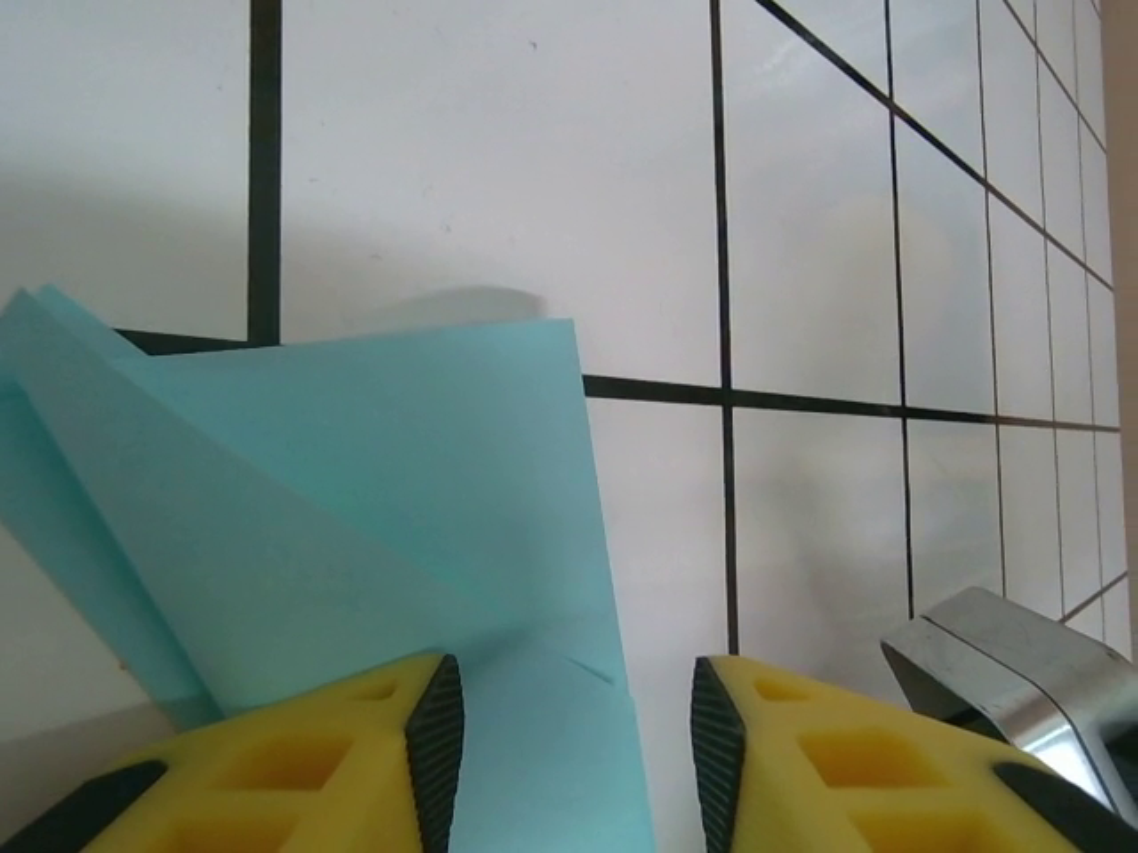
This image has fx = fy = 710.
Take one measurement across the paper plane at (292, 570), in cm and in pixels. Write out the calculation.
Real span ≈ 8.1 cm
Edges: (45, 570), (609, 570)
Span in pixels = 609 - 45 = 564 px
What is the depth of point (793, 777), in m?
0.06
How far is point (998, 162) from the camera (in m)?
0.31
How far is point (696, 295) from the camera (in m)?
0.15
